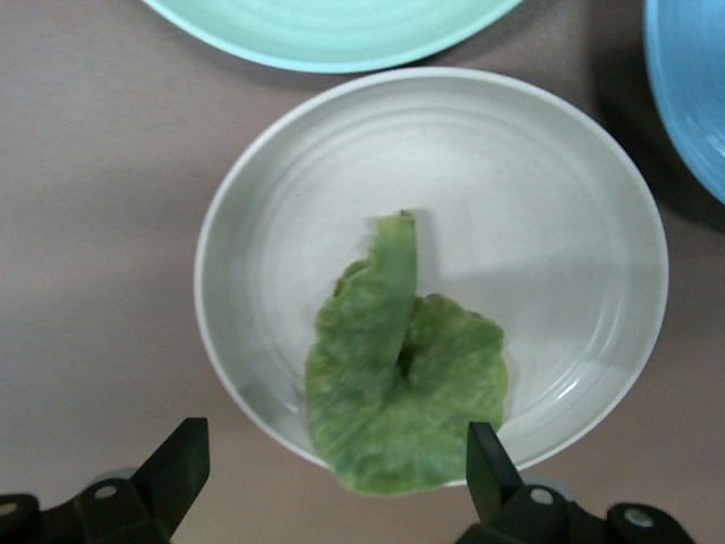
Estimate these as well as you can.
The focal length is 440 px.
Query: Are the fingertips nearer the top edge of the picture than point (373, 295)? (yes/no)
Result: no
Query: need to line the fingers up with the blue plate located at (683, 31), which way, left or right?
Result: right
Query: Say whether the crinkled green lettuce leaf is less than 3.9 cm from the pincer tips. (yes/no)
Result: no
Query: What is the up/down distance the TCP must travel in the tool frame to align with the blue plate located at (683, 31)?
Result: up by 14.3 cm
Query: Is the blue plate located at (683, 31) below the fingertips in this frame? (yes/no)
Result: no
